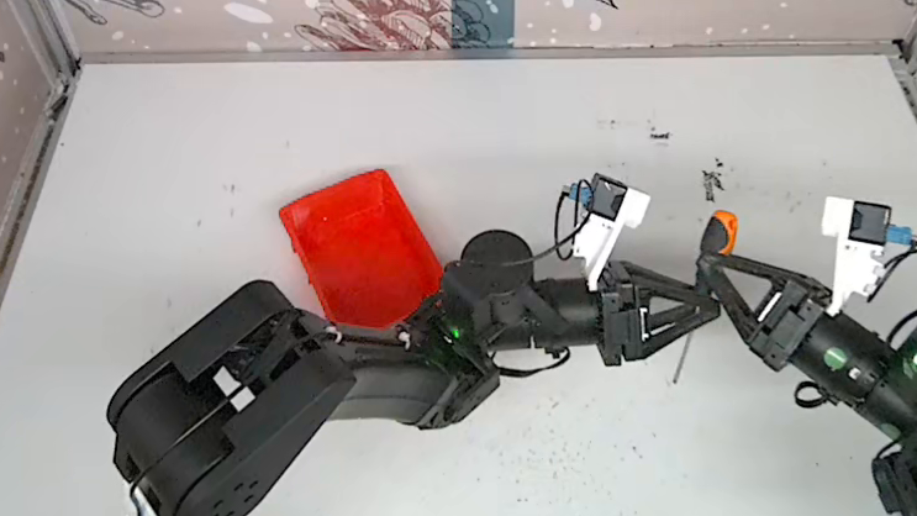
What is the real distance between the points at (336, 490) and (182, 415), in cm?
40.2
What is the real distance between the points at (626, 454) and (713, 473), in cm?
8.4
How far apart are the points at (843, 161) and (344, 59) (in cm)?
67.3
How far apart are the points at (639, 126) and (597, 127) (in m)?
0.056
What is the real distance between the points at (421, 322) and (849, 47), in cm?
84.8
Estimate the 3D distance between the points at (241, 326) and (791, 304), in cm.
41.4
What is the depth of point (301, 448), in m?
0.533
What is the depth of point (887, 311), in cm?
98.5
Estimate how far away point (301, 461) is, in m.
0.533
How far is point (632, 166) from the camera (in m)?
1.107
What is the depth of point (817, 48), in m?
1.269
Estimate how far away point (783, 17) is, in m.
1.239
